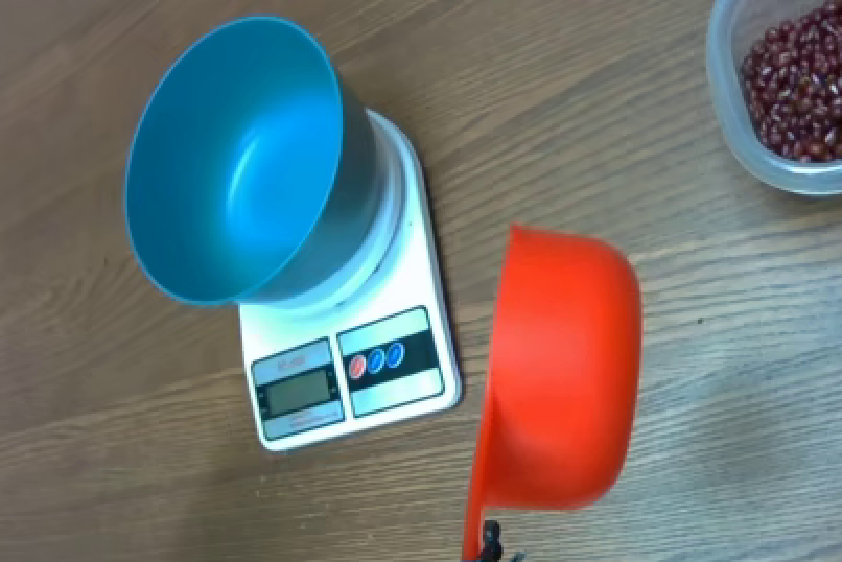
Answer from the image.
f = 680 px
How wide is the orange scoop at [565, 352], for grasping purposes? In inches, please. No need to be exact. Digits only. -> 1
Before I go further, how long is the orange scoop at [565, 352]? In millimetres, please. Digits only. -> 53
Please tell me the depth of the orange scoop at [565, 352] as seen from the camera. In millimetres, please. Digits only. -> 122
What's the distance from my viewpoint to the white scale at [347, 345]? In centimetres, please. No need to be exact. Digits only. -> 43
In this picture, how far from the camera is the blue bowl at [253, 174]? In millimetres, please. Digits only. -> 456
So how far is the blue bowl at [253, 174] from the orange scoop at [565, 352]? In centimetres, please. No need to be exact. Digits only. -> 40
